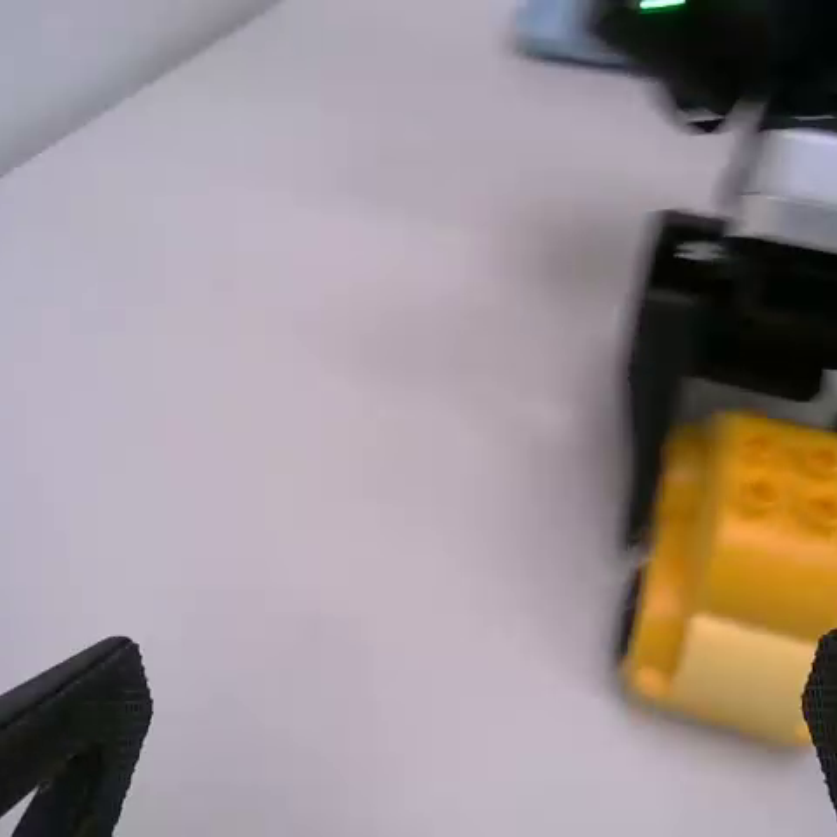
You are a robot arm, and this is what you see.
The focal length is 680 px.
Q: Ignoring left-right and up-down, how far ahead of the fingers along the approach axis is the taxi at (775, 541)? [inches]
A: That'd be 2.8 in.
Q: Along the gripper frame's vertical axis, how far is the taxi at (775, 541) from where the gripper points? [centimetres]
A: For the arm to point straight at the taxi at (775, 541), its up/down shift in the gripper frame is 2.9 cm down.
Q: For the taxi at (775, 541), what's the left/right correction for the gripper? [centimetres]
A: Roughly 7.5 cm to the right for the taxi at (775, 541).
